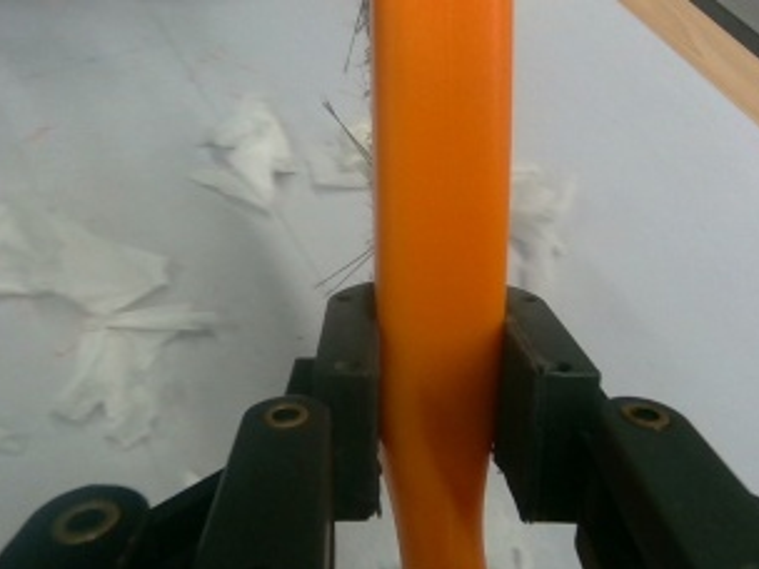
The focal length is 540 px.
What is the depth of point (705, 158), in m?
0.32
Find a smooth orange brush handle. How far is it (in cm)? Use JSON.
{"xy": [440, 38], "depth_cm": 8.0}
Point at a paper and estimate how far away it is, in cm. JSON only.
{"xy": [18, 253], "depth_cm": 22.7}
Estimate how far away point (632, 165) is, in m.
0.30
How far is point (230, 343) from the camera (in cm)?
22.2
